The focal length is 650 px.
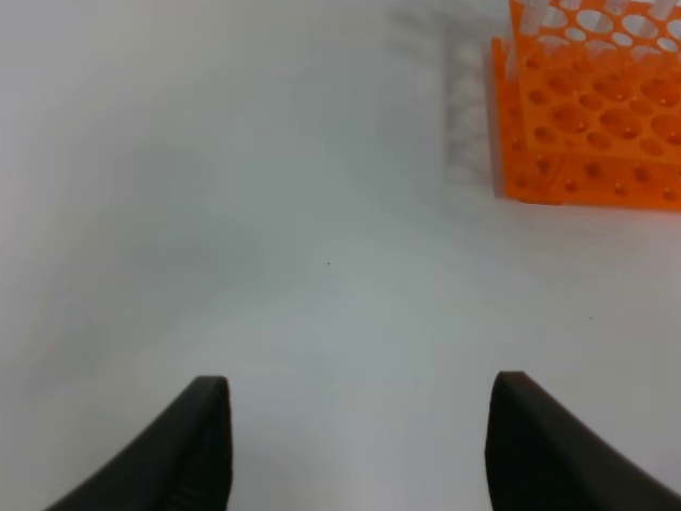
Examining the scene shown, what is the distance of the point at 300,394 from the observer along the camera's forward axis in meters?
0.378

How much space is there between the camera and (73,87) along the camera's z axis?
0.488 meters

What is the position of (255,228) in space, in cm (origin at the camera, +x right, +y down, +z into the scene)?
(-5.7, -1.8, 43.7)

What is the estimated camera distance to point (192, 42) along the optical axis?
1.736ft

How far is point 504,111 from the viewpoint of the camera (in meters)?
0.501

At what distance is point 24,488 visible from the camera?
8.3 cm

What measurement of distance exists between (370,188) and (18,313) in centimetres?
23.9

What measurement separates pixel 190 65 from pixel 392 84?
0.160 meters

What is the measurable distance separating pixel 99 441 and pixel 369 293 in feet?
1.077

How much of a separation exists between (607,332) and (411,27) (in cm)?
30.6

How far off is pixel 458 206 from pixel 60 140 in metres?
0.282

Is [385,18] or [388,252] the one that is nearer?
[388,252]

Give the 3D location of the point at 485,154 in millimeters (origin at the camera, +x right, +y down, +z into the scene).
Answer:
(110, -76, 497)

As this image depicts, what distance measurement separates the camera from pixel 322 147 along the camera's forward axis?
1.586ft

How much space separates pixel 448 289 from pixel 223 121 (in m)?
0.207

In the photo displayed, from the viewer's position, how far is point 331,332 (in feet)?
1.318

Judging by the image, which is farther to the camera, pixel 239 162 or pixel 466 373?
pixel 239 162

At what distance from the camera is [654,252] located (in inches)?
18.21

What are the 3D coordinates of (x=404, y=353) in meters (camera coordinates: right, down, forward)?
(0.039, 0.060, 0.400)

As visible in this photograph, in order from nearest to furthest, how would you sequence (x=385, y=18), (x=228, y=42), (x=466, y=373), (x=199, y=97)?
(x=466, y=373), (x=199, y=97), (x=228, y=42), (x=385, y=18)

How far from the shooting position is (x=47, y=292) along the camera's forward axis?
396mm

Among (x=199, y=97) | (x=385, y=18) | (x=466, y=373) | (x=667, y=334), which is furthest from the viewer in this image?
(x=385, y=18)
